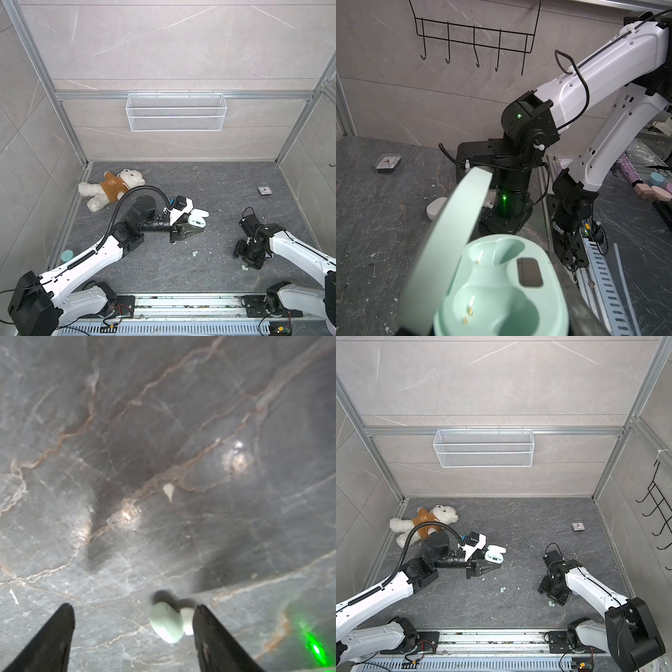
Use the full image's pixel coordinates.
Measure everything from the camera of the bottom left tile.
Input: how about the dark veined stone floor located at column 139, row 449, is it farther than 12cm from the camera
Output: Nope.
Input: Guess how far the surface at column 180, row 634 is from the lens. [centimeters]
Output: Roughly 11.0cm.
Input: the surface at column 29, row 362 vs the mint-green bean-shaped earbud located at column 165, row 622, which is further away
Output: The mint-green bean-shaped earbud located at column 165, row 622.
